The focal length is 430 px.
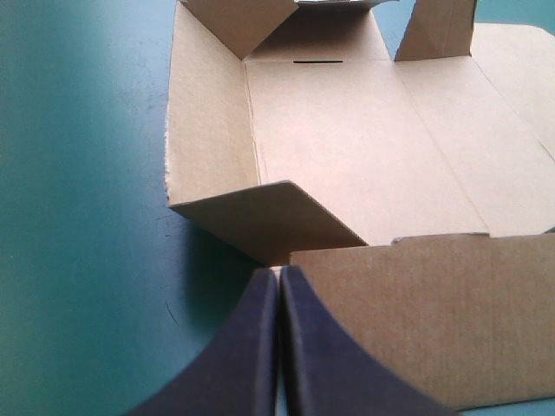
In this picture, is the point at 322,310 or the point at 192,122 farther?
the point at 192,122

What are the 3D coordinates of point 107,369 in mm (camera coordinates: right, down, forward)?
(-101, 110, 261)

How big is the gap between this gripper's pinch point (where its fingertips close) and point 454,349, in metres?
0.131

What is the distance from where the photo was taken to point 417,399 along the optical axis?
0.060 meters

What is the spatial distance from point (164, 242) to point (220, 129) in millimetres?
100

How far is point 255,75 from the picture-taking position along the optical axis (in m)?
0.490

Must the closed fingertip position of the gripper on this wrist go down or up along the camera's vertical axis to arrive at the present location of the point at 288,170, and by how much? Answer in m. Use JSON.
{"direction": "up", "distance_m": 0.046}

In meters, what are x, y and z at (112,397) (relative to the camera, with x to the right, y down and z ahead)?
(-0.094, 0.122, 0.250)

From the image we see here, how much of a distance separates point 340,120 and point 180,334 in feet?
0.864

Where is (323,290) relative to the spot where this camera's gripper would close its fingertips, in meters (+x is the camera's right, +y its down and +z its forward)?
(0.021, 0.018, 0.082)

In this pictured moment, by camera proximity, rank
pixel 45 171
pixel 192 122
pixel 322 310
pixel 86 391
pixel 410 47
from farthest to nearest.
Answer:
pixel 410 47, pixel 45 171, pixel 192 122, pixel 86 391, pixel 322 310

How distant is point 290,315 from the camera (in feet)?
0.296

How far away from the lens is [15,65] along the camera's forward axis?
1.566 feet

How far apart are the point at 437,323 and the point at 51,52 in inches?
19.54

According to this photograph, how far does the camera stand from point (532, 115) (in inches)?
18.18

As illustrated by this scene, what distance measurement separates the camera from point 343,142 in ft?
1.367

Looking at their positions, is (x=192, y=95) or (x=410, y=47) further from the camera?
(x=410, y=47)

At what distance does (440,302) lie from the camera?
210 mm

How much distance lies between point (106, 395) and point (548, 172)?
403 millimetres

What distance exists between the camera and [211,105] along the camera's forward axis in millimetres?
355

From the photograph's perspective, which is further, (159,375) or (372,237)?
(372,237)

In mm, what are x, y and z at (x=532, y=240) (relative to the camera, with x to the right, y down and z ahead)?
(132, 28, 222)

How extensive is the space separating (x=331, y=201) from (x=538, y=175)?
0.197 meters

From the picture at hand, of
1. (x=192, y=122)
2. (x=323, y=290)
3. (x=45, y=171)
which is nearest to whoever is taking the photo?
(x=323, y=290)

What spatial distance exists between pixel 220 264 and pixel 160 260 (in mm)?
44

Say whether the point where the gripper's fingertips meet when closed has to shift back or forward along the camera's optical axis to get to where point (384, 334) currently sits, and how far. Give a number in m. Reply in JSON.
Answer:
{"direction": "forward", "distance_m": 0.082}

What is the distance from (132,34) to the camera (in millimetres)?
540
